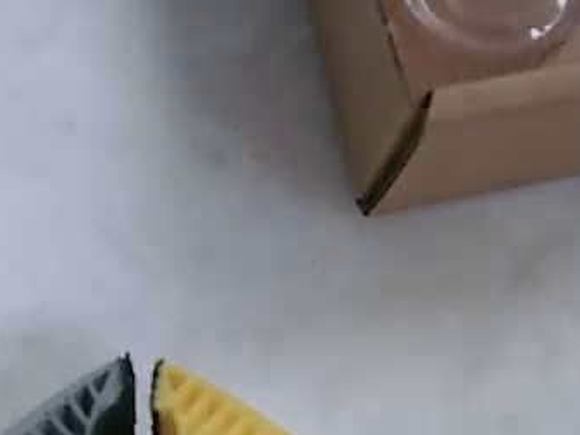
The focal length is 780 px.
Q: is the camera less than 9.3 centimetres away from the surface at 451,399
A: no
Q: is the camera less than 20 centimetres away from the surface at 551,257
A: yes
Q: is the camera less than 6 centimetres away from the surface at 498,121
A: no
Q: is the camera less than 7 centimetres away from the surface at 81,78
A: no
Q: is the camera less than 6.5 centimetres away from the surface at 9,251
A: no
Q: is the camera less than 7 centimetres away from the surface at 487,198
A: no
